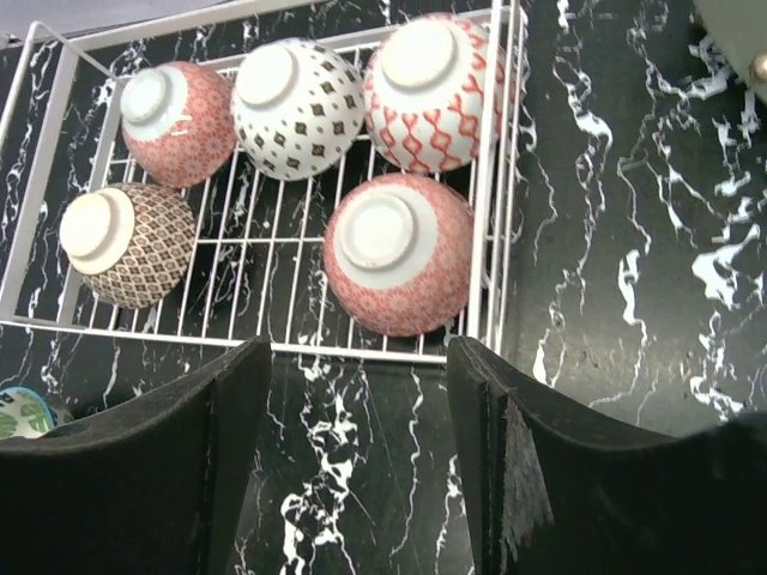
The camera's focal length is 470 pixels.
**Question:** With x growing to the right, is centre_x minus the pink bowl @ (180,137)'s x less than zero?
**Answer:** no

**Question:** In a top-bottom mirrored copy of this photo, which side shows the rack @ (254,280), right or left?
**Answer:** left

